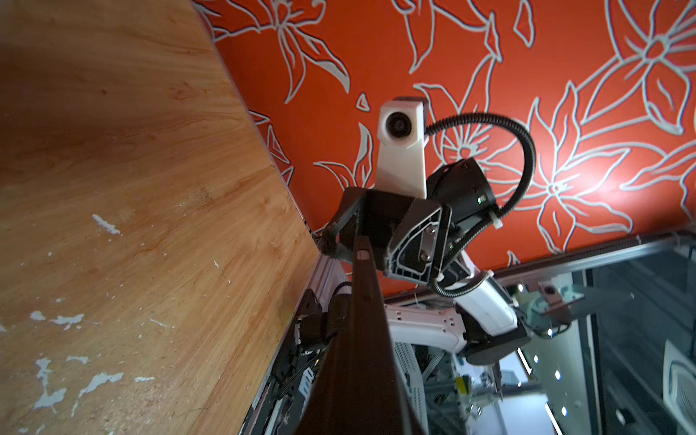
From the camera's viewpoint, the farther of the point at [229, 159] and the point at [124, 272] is the point at [229, 159].
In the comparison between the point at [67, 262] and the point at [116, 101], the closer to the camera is the point at [67, 262].
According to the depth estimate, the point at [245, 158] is 0.519 metres from the camera.
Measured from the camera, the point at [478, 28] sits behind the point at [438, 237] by 0.309 metres.
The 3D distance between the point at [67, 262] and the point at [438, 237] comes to 0.344 metres.
